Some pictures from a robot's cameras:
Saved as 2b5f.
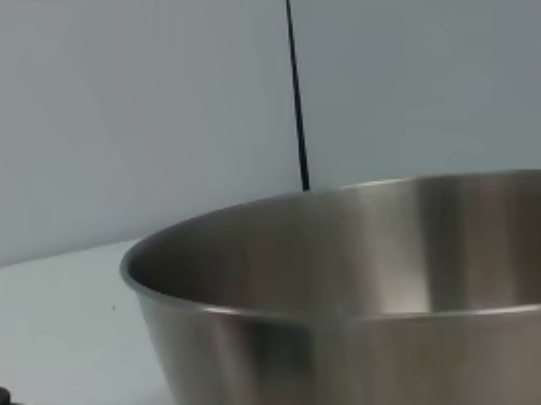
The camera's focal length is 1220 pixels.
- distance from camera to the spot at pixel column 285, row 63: 955 millimeters
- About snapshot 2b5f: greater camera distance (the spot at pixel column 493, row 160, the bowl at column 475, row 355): The spot at pixel column 493, row 160
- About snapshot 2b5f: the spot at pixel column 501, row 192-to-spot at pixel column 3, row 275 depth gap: 344 millimeters
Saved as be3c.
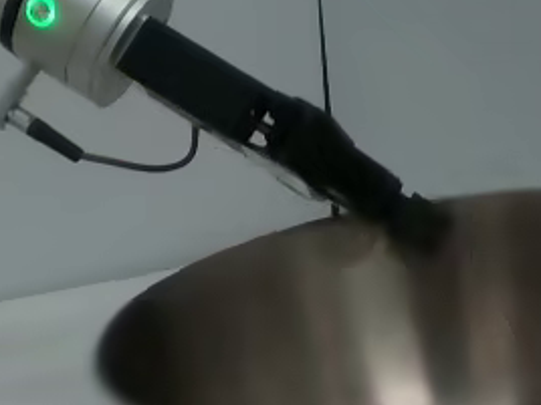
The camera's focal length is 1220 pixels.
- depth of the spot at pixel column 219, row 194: 923 millimeters
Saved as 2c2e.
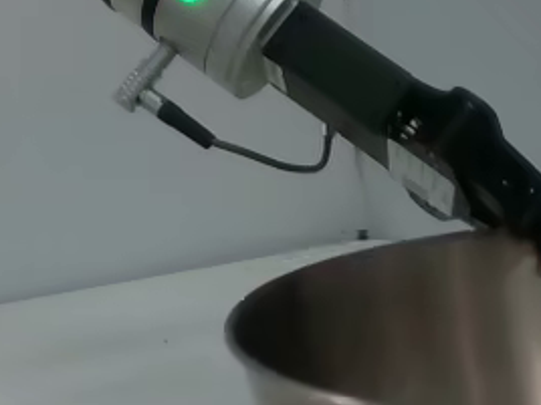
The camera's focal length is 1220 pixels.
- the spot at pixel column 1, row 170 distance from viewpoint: 846 millimeters
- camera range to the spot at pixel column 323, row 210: 946 millimeters
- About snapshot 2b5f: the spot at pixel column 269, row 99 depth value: 951 millimeters
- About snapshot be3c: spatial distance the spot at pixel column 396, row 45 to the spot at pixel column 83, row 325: 285 millimeters
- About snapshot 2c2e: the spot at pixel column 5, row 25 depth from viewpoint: 829 millimeters
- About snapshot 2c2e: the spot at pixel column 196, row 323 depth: 788 millimeters
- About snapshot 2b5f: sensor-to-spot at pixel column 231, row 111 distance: 937 millimeters
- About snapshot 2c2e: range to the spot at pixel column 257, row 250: 931 millimeters
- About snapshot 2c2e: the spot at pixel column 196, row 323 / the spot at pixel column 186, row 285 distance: 108 millimeters
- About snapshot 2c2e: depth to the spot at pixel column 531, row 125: 787 millimeters
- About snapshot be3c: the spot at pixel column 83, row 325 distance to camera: 801 millimeters
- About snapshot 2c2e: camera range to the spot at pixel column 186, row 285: 893 millimeters
